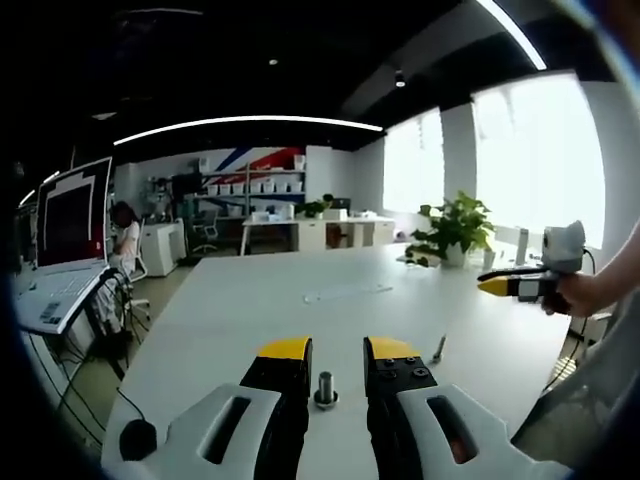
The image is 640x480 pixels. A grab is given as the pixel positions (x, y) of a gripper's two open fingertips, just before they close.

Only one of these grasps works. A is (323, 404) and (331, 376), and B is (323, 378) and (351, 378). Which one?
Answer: A

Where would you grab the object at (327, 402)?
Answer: [[310, 389], [340, 389]]

